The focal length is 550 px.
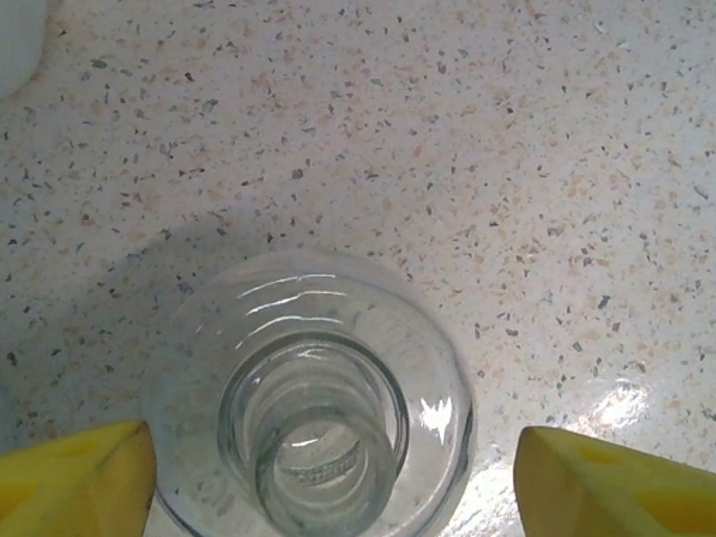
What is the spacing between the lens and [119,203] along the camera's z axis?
168 mm

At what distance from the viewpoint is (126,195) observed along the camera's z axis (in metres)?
0.169

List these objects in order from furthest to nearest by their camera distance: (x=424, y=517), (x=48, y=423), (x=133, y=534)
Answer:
(x=48, y=423), (x=424, y=517), (x=133, y=534)

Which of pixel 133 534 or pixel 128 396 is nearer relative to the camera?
pixel 133 534

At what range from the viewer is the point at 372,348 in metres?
0.121

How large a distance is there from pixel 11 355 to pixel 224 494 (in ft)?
0.298

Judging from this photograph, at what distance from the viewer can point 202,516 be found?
0.116 m

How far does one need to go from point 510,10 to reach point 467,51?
2.3cm

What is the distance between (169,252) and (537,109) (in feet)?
0.436

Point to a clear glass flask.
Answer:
[315,437]

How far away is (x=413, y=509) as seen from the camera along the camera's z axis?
0.122m

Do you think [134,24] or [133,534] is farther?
[134,24]

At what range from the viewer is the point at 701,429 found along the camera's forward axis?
0.187m

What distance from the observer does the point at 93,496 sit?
7.0 cm

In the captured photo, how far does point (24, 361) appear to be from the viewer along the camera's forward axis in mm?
160

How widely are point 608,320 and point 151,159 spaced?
0.520 feet

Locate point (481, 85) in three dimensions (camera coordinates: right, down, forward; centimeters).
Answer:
(4.2, -6.3, 19.0)

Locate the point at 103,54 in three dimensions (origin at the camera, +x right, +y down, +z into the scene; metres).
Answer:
(-0.083, -0.070, 0.172)
